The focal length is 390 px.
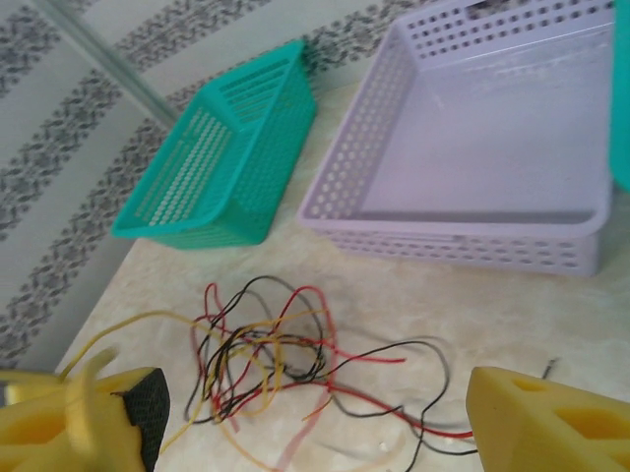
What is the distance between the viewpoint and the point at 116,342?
60.3 centimetres

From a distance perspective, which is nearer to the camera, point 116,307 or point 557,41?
point 557,41

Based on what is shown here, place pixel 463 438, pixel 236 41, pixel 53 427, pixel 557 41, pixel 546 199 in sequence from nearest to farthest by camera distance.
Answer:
1. pixel 53 427
2. pixel 463 438
3. pixel 546 199
4. pixel 557 41
5. pixel 236 41

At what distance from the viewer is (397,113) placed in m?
0.514

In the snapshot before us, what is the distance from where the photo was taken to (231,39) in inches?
25.79

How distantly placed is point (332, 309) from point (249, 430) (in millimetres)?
144

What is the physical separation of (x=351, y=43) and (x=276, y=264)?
356 millimetres

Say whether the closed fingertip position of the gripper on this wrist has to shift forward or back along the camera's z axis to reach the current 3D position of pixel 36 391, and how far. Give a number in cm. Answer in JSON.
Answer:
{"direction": "forward", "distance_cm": 9.1}

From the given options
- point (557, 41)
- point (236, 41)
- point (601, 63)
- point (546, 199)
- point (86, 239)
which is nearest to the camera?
point (546, 199)

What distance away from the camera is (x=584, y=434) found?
0.236 feet

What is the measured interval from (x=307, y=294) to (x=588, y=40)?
1.352 ft

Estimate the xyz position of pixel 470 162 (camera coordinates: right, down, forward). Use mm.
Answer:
(165, -83, 412)

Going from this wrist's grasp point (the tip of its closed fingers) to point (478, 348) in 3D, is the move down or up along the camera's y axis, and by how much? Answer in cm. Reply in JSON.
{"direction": "down", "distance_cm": 5.1}

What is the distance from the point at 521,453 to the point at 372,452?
0.268m

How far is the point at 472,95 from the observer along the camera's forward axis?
1.527 feet

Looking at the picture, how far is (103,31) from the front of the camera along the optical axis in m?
0.738

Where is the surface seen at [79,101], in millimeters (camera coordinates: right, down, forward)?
(-462, -271, 750)

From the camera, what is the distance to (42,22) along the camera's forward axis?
2.300 ft

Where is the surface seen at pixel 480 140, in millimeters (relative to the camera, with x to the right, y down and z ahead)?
(181, -109, 421)

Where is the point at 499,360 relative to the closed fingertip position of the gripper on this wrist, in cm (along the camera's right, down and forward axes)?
(14.0, 5.6, 20.0)

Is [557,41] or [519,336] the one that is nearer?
[519,336]

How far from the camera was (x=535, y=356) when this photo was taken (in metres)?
0.281

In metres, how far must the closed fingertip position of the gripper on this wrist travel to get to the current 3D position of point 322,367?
0.294

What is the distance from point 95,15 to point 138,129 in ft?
0.723

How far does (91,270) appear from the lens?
0.767 metres

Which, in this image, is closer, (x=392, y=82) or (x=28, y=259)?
(x=392, y=82)

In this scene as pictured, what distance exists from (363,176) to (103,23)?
2.032ft
